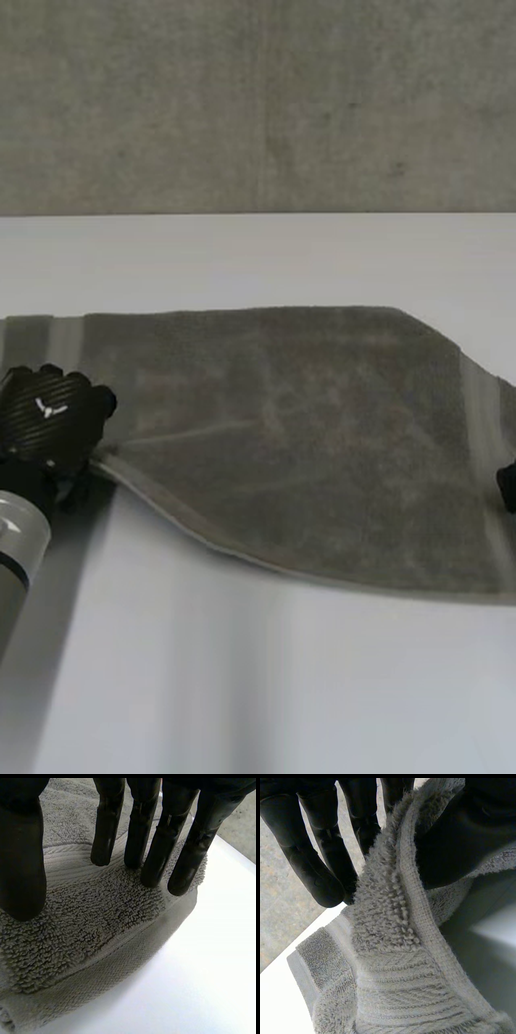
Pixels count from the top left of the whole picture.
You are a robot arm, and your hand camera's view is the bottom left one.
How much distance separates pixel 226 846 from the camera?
59.3 cm

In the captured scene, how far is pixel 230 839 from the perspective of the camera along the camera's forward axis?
0.620 metres

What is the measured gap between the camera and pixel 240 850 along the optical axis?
616 mm

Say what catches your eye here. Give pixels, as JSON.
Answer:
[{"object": "towel", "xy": [80, 922]}]

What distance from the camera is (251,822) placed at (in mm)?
584
